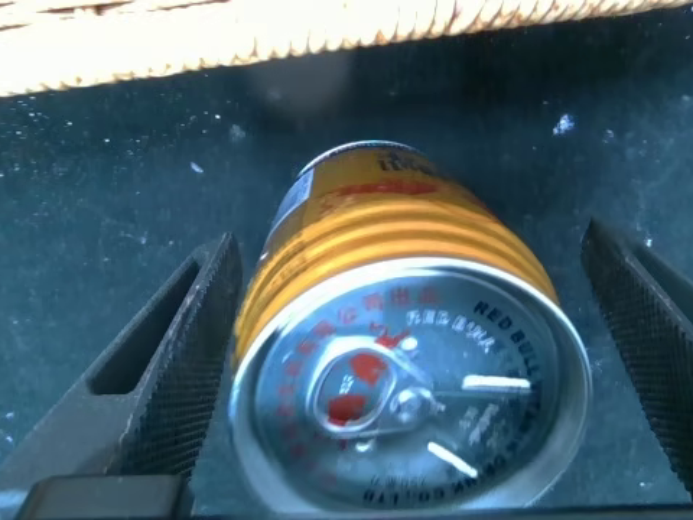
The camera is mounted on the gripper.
Operator: Tell which is farther away: the spot at pixel (237,38) or the spot at pixel (420,93).
Robot: the spot at pixel (420,93)
Operator: What's nearer the camera in this picture, the spot at pixel (133,314) or the upright yellow can seen at (397,347)?
Robot: the upright yellow can seen at (397,347)
Operator: Depth of the spot at pixel (595,119) from the viewer? Roughly is fine.
Robot: 6 inches
Operator: Would the spot at pixel (176,406) be more than 2 inches from the camera in this shot? True or false?
Robot: true
Operator: Estimate the distance between the camera and the spot at pixel (277,113). Roughly is fine.
Robot: 6 inches
Operator: What's the camera's distance to the spot at pixel (692,399)? Roughly is fine.
Robot: 3 inches
Operator: Judging from the image, how far is the spot at pixel (692,399) from the upright yellow can seen at (397,347)? Roughly is fine.
Robot: 2 inches
